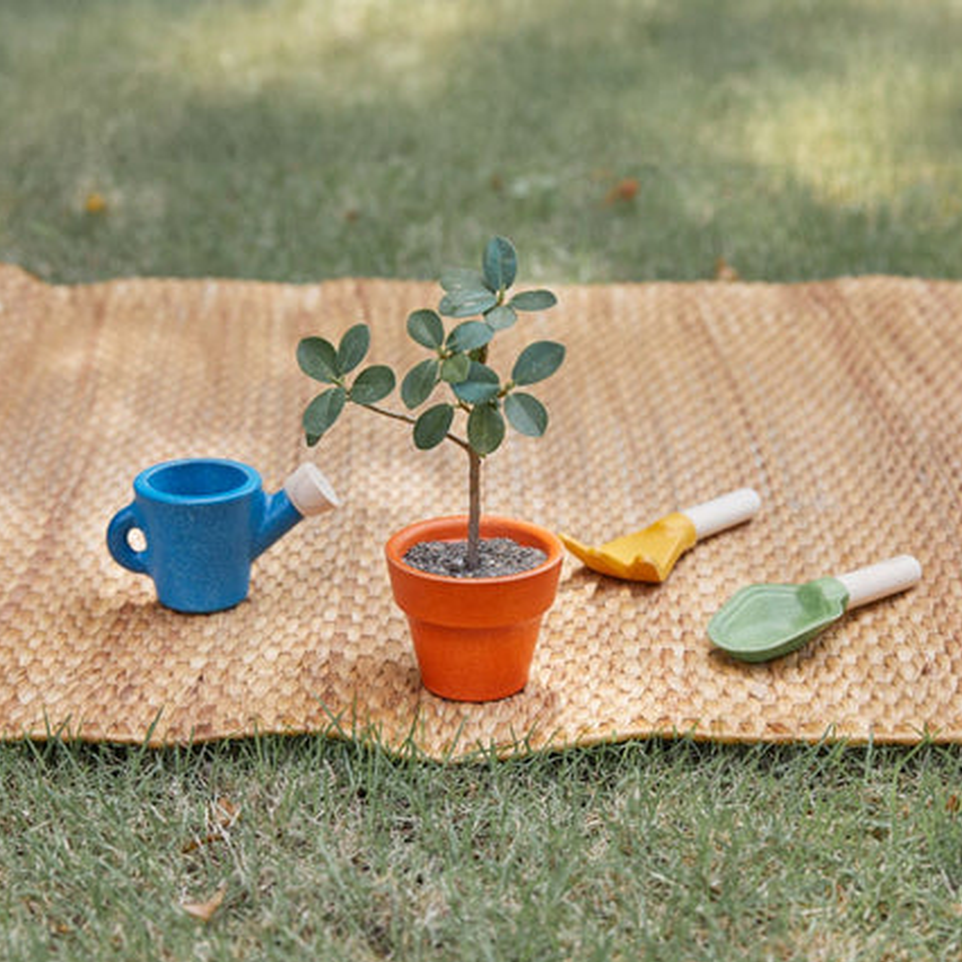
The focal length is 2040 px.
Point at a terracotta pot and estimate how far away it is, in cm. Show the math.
Location: (475, 610)
Endpoints: (464, 516), (479, 698)
Span in the image = √((479 - 464)² + (698 - 516)²) = 183 px
Real span ≈ 9.3 cm
Distance = focal length × real span / span in the image = 2040 × 9.3 / 183 = 103.7 cm
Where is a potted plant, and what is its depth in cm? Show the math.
Location: (475, 414)
Endpoints: (443, 278), (484, 698)
Span in the image = √((484 - 443)² + (698 - 278)²) = 422 px
Real span ≈ 21.1 cm
Distance = focal length × real span / span in the image = 2040 × 21.1 / 422 = 102.0 cm
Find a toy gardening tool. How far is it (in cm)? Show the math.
Location: (802, 608)
Endpoints: (712, 640), (920, 567)
Span in the image = √((920 - 712)² + (640 - 567)²) = 220 px
Real span ≈ 12.1 cm
Distance = focal length × real span / span in the image = 2040 × 12.1 / 220 = 112.2 cm
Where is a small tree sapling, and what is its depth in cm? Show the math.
Location: (445, 371)
Endpoints: (305, 436), (556, 301)
Span in the image = √((556 - 305)² + (436 - 301)²) = 285 px
Real span ≈ 13.8 cm
Distance = focal length × real span / span in the image = 2040 × 13.8 / 285 = 98.8 cm
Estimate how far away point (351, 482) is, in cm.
128.9
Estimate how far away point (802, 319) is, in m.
1.483
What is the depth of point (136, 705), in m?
1.057
